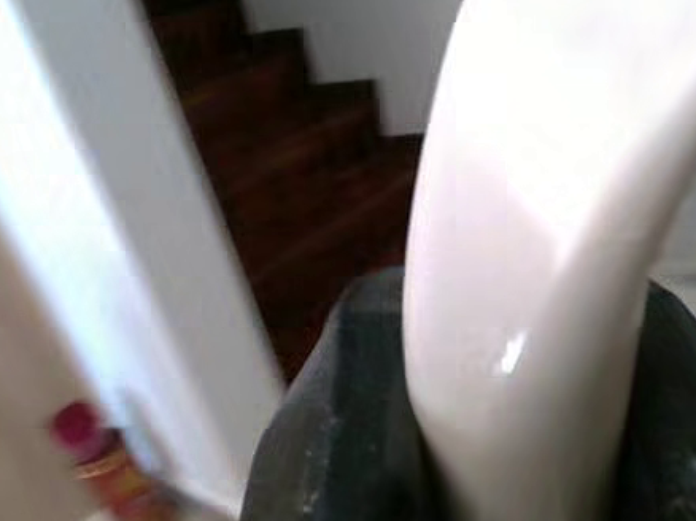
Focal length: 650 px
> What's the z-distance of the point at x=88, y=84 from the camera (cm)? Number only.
84.5
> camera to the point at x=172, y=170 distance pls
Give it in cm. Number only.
90.6
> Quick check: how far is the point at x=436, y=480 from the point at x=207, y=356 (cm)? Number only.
92.9
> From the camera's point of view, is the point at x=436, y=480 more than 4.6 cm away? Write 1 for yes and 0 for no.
1
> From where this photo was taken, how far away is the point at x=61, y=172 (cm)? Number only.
89.2
